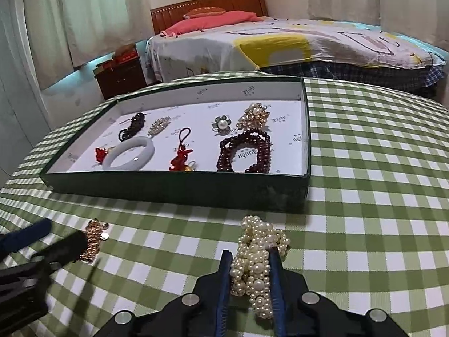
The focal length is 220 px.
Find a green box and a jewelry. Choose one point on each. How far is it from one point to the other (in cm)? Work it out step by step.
Green box: pixel (275, 193), depth ≈ 14.7 cm
Jewelry: pixel (251, 266), depth ≈ 10.7 cm
Difference in the image plane ≈ 4.1 cm
Depth difference = 14.7 − 10.7 = 4.0 cm
Total distance = √(difference in the image plane² + depth difference²) = √(4.1² + 4.0²) = 5.7 cm
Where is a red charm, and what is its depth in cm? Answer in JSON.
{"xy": [178, 163], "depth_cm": 19.2}
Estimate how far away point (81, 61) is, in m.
1.401
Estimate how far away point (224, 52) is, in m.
0.467
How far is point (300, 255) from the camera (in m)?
0.137
